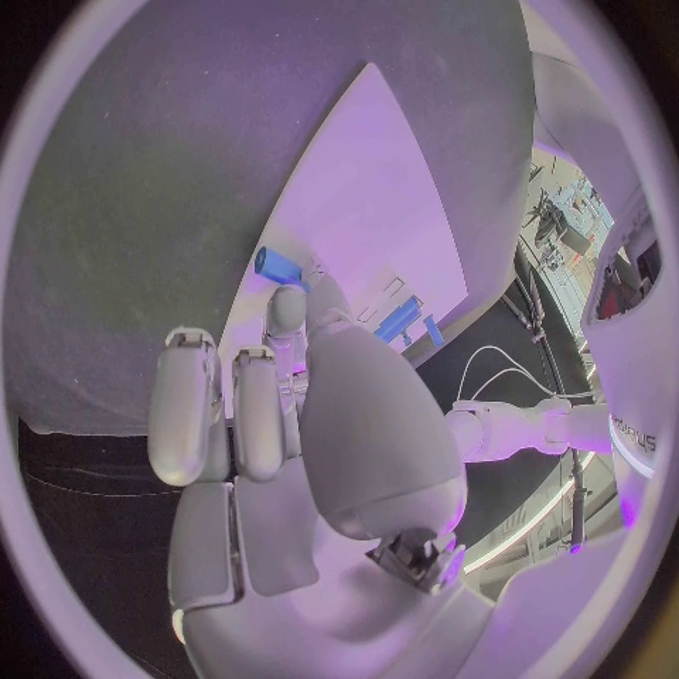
Guess how far the spot at (x=409, y=321) is from the lens. [centimetres] Just the number.

20.2

From where the camera stands, is the spot at (x=467, y=418) or the spot at (x=471, y=345) closer?

spot at (x=467, y=418)

If I'm looking through this camera, how far away is the spot at (x=286, y=176)? [centimetres] Just the number.

8.3

Please report the distance between the lens and the spot at (x=180, y=253). [centimetres] Just the number.

8.4

